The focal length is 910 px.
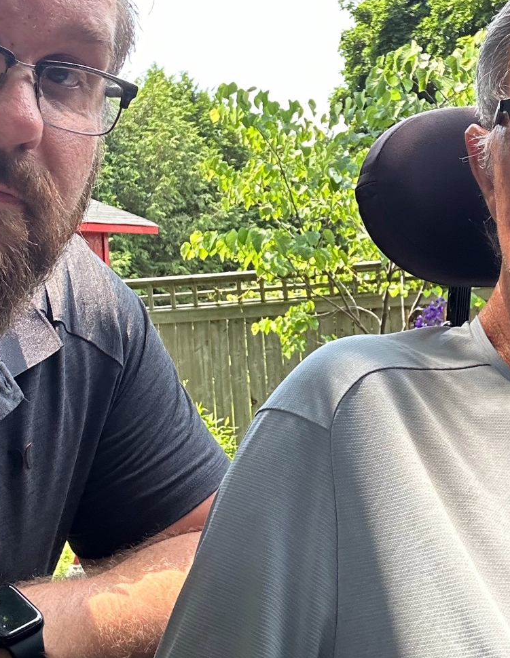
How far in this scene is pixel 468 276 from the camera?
55.6 inches

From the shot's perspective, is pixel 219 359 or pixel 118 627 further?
pixel 219 359

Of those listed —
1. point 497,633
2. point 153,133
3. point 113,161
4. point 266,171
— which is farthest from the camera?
point 153,133

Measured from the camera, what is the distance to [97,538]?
1.57 m

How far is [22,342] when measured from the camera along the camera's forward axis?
1401 mm

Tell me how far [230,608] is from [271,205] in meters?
4.27

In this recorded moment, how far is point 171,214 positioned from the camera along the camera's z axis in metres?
25.5

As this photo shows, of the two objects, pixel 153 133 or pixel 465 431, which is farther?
pixel 153 133

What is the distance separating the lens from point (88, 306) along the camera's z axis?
1.53 meters

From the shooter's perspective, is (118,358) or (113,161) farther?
(113,161)

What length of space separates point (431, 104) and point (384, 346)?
137 inches

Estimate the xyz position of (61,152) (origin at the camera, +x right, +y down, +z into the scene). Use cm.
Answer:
(-27, -25, 129)

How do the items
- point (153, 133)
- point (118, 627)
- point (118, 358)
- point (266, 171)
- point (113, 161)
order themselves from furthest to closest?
point (153, 133) > point (113, 161) > point (266, 171) > point (118, 358) > point (118, 627)

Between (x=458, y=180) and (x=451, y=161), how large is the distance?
0.03 m

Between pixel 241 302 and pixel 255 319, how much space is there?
232 millimetres

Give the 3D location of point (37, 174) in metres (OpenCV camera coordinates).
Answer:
(-0.29, -0.21, 1.25)

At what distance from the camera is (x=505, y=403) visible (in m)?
1.16

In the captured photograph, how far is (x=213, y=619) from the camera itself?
1012 mm

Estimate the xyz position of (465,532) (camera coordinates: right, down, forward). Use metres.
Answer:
(0.24, 0.23, 1.03)

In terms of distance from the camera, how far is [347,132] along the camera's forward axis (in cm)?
454

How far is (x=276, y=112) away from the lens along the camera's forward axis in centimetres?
468

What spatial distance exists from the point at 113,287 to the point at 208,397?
6.31 meters

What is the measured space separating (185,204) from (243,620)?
2529 centimetres
